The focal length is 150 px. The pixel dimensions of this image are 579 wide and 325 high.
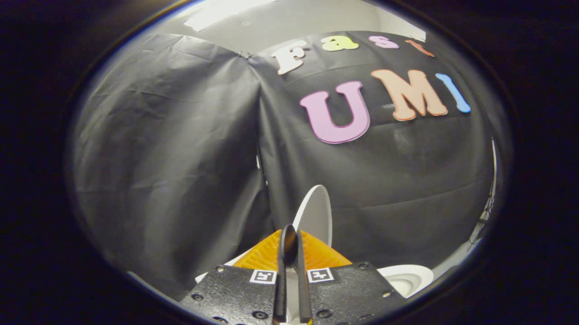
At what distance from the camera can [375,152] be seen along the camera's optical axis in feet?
1.508

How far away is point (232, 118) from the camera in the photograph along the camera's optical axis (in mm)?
539

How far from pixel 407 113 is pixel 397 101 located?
6.9 centimetres

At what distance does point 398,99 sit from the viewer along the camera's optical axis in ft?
1.337

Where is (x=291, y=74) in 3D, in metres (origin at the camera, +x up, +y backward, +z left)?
(0.581, -0.653, 0.014)

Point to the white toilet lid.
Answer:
[317,215]

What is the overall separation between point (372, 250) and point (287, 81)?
101.5cm

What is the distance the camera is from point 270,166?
1.873 ft

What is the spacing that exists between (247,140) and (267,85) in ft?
1.535

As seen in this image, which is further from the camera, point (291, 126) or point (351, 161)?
point (291, 126)

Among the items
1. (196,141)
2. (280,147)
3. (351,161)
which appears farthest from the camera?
(280,147)

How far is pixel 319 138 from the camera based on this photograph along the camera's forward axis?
0.550 m

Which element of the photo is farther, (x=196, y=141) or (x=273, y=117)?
(x=273, y=117)

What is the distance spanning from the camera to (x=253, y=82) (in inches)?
29.22

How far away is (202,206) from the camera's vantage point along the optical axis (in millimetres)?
352

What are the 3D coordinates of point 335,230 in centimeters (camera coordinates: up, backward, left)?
(-29.1, -50.1, -16.5)

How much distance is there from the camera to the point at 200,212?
13.47 inches

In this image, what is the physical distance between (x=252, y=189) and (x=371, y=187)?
42.8cm
